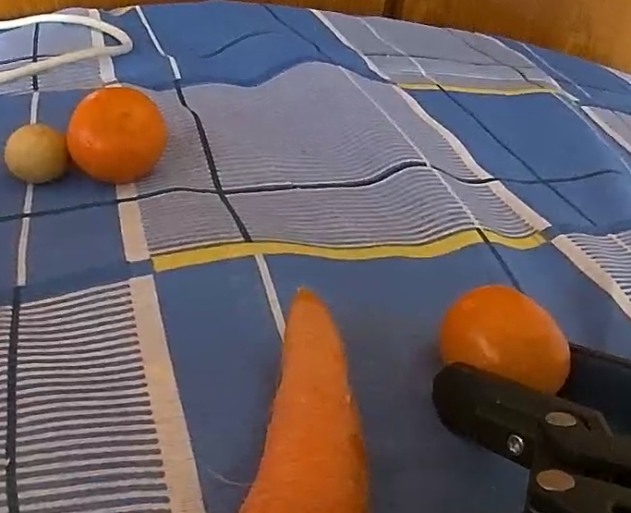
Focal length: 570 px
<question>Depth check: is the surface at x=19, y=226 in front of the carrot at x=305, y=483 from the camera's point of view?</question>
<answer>no</answer>
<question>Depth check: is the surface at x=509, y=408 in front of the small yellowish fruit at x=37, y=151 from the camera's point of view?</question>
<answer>yes</answer>
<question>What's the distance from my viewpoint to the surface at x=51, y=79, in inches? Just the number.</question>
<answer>10.7</answer>
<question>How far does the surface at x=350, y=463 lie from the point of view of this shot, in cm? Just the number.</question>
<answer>11.4</answer>
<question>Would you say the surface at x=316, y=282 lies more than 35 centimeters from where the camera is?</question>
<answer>no</answer>
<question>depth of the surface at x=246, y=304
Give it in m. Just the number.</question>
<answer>0.174</answer>
